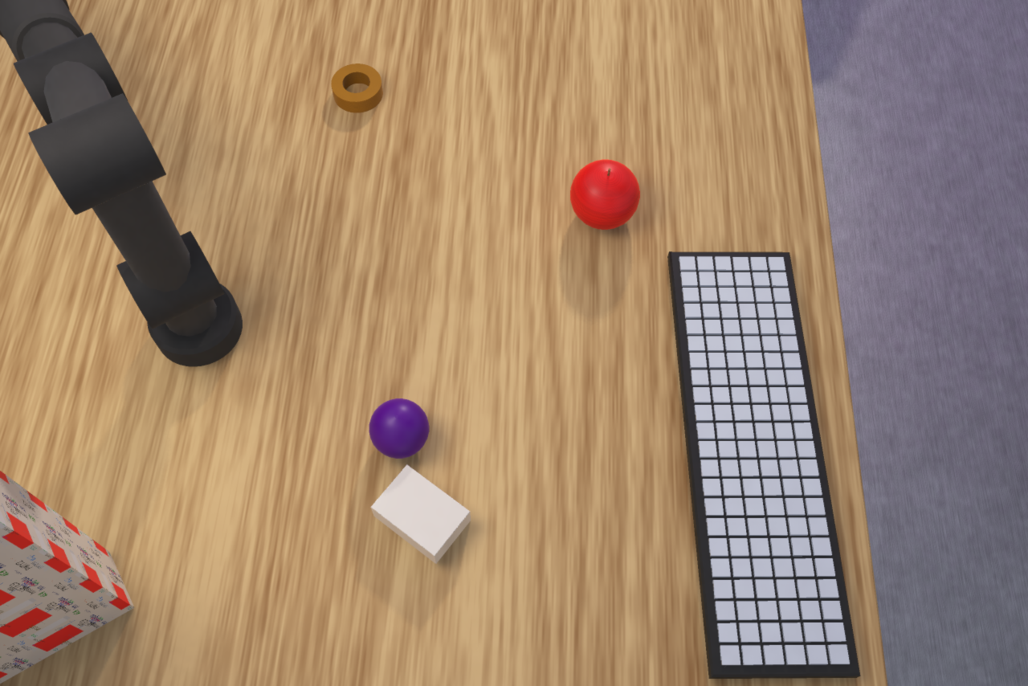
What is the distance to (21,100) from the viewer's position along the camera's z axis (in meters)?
1.114

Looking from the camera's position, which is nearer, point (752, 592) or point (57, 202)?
point (752, 592)

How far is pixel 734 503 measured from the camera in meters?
0.892

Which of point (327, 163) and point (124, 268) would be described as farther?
point (327, 163)

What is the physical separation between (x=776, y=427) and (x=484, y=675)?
1.183ft

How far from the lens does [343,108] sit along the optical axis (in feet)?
3.658

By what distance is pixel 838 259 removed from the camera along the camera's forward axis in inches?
80.42

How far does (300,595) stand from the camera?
861 millimetres

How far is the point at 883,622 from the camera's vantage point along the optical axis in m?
1.696

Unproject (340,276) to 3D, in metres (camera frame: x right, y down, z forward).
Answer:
(-0.184, -0.070, 1.014)

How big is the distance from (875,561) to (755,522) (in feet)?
3.255

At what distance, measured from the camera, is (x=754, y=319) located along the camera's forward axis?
0.986 m

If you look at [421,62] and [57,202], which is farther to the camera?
[421,62]

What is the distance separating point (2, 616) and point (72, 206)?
314 mm

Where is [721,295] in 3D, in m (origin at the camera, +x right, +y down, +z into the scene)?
(0.216, -0.050, 0.995)

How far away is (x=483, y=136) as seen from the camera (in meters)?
1.105

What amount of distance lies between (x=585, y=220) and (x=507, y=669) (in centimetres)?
46.1
